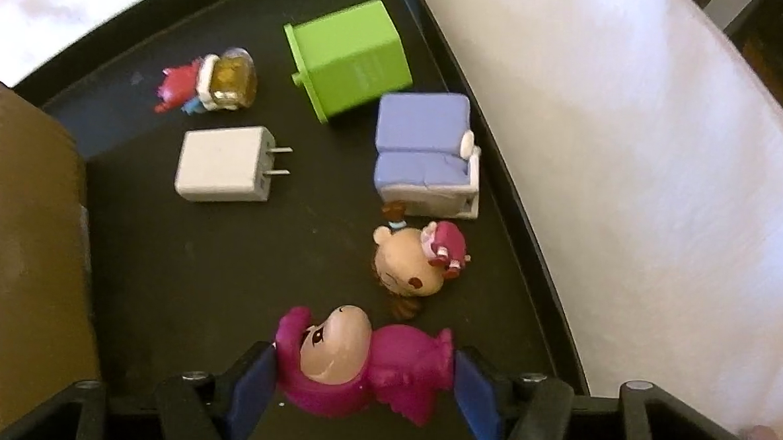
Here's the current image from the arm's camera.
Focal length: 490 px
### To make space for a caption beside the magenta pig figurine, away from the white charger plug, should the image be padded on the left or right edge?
right

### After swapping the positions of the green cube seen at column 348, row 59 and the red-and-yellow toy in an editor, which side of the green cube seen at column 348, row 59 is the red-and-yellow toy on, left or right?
right

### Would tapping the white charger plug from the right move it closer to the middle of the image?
no

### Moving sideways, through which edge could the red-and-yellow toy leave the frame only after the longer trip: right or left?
right

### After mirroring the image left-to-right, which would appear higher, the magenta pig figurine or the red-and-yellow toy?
the red-and-yellow toy

